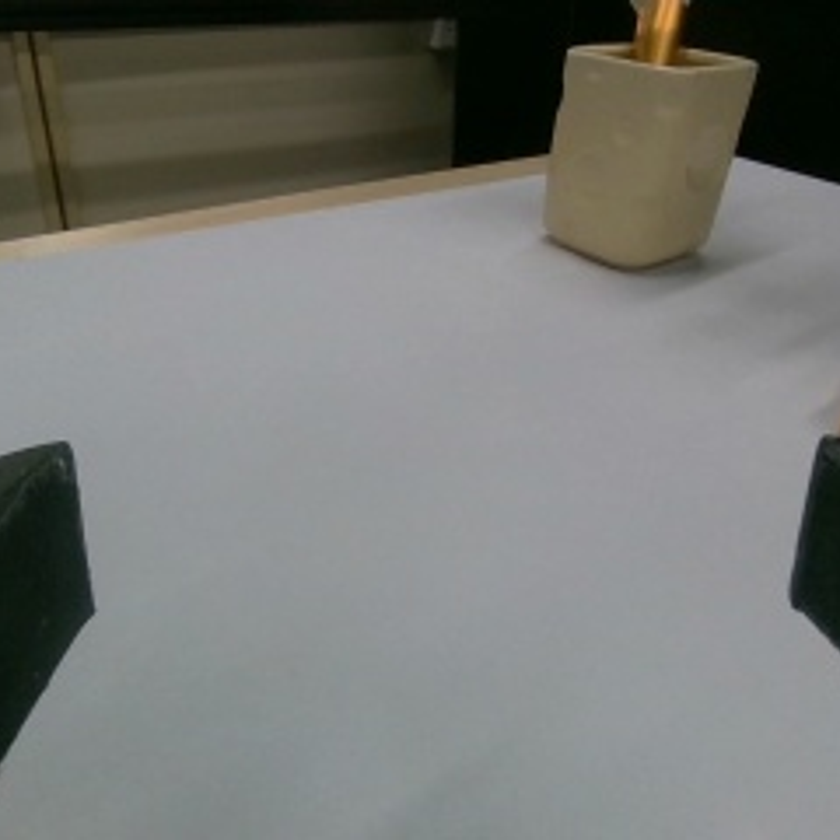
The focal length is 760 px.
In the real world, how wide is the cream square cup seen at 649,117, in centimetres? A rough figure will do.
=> 9
